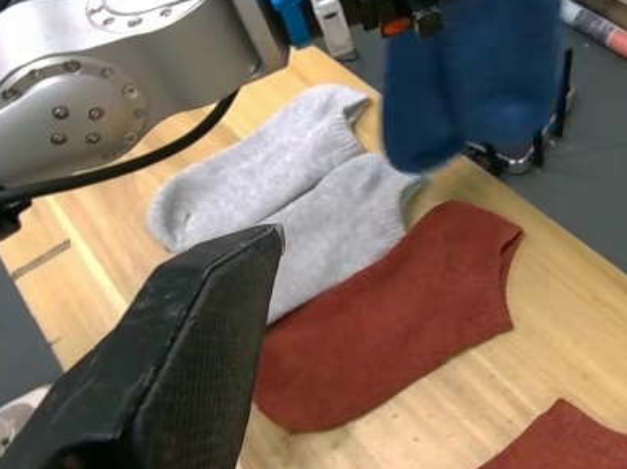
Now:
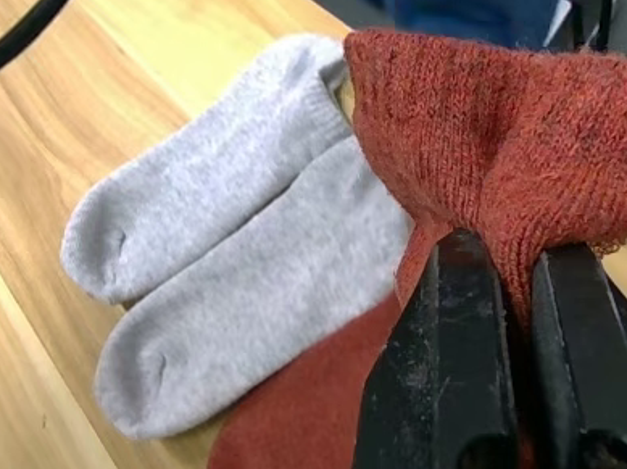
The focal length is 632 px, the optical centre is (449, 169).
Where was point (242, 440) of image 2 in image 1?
[279, 348]
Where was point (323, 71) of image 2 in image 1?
[345, 108]
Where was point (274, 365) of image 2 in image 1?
[301, 299]
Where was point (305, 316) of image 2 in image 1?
[324, 269]
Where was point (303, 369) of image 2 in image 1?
[322, 302]
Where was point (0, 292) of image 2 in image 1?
[84, 253]
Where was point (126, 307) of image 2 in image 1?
hidden
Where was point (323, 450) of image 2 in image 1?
[333, 353]
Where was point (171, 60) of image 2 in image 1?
hidden
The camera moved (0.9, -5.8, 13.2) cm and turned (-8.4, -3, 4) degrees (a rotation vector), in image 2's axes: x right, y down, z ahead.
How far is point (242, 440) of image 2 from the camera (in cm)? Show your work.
Match in image 1: (279, 348)
Lens distortion: small
With the camera's turn undone = (279, 348) rotated by (8.4, 3, -4) degrees = (328, 259)
Disparity in y = 259 - 440 = -181 px
Pixels from centre = 259 - 169 = 90 px
Depth = (focal length · move down - pixels from centre · move ahead) / disparity = (632 · (-5.8) - 90 · 13.2) / (-181) = (-3665.6 - 1188) / (-181) = -4853.6 / (-181) = 26.8 cm
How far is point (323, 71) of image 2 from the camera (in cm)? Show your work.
Match in image 1: (345, 108)
Lens distortion: small
With the camera's turn undone = (345, 108) rotated by (8.4, 3, -4) degrees = (369, 20)
Disparity in y = 20 - 71 = -51 px
Pixels from centre = 20 - 169 = -149 px
Depth = (focal length · move down - pixels from centre · move ahead) / disparity = (632 · (-5.8) - (-149) · 13.2) / (-51) = (-3665.6 - (-1966.8)) / (-51) = -1698.8 / (-51) = 33.3 cm
